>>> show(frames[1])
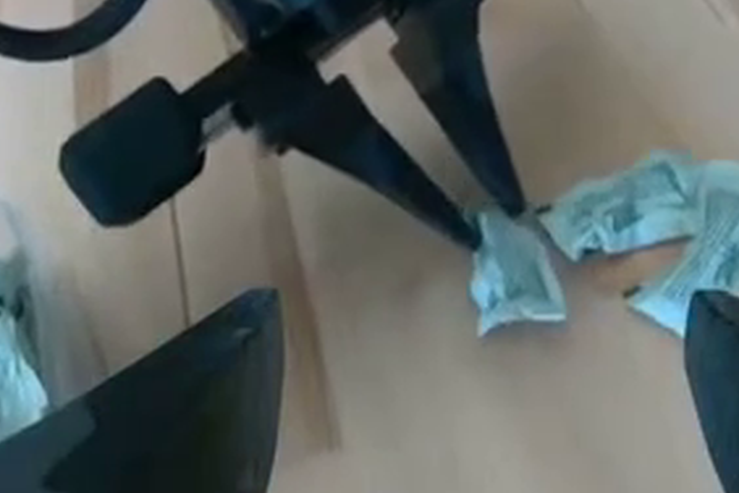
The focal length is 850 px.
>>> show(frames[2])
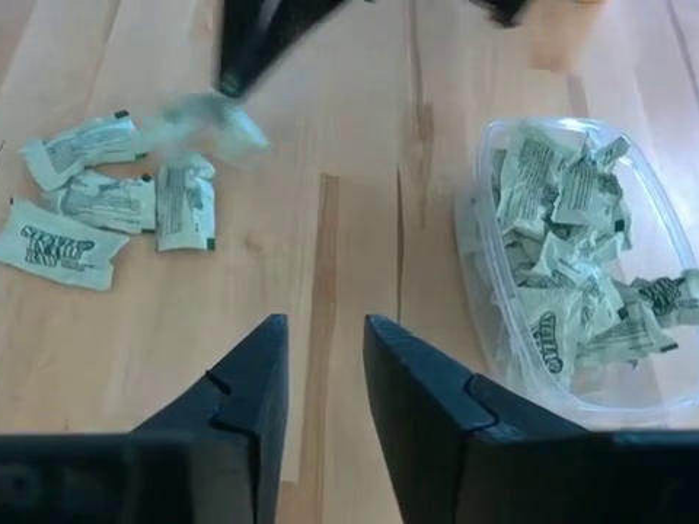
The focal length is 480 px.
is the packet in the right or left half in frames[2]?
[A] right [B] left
B
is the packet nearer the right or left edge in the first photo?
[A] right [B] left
A
